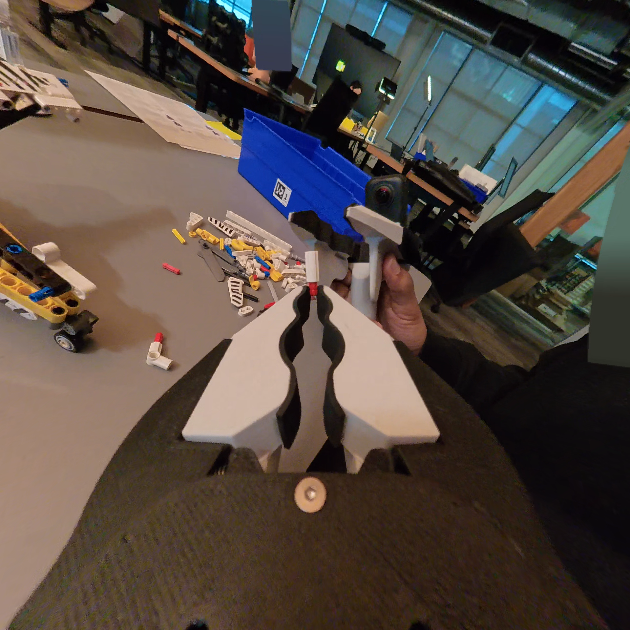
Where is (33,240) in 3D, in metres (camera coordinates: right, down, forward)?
(-0.223, -0.059, 0.209)

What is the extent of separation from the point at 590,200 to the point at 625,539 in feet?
19.825

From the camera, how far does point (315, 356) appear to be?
26.1 cm

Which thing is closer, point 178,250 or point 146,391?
point 146,391

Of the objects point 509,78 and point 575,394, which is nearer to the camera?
point 575,394

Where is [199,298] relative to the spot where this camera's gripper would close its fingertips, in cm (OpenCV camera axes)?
(-10.7, -0.1, 9.3)

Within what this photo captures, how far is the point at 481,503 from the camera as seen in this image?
52 mm

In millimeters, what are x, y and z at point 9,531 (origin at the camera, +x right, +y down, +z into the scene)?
(-126, 89, 109)

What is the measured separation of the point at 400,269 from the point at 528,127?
6.976 metres

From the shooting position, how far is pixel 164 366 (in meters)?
0.180

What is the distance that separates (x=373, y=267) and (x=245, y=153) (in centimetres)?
43.0

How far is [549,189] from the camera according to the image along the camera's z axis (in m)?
4.394

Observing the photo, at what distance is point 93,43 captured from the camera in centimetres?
338.5

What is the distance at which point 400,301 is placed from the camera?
0.815 ft

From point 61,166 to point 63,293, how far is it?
245 millimetres

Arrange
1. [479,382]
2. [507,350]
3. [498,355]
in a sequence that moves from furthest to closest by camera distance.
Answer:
[507,350] → [498,355] → [479,382]

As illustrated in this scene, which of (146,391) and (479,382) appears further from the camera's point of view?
(479,382)

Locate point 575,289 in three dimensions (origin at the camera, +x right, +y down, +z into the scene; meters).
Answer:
(4.017, -0.388, 4.083)

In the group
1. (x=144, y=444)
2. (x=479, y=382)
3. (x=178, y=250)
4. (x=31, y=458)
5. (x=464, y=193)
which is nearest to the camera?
(x=144, y=444)

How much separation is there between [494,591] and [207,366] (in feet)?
0.261

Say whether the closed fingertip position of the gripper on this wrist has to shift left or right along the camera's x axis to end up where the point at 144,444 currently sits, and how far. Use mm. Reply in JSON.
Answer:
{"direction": "left", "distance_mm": 40}

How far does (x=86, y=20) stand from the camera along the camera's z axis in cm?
345.0

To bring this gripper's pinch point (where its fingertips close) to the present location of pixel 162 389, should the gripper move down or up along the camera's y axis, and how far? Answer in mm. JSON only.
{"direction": "down", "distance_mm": 64}

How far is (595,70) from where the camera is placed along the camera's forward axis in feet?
12.534

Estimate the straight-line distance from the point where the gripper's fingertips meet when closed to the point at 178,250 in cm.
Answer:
19.9

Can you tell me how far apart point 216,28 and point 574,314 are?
5.149 m

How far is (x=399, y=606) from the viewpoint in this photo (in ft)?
0.125
